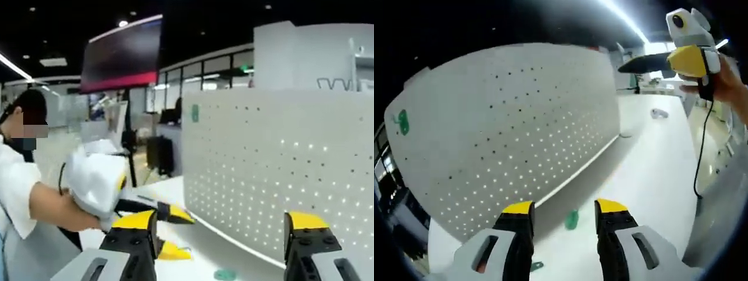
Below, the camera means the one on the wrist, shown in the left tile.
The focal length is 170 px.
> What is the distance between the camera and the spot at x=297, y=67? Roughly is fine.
The depth is 217 centimetres.
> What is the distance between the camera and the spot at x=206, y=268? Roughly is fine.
The depth is 31 centimetres.
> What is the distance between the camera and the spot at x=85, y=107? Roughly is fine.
The depth is 477 centimetres.
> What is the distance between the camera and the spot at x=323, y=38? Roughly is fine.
The depth is 172 centimetres.
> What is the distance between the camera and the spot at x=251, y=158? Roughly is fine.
The depth is 32 centimetres.
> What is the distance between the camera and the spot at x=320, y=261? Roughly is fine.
The depth is 4 centimetres.
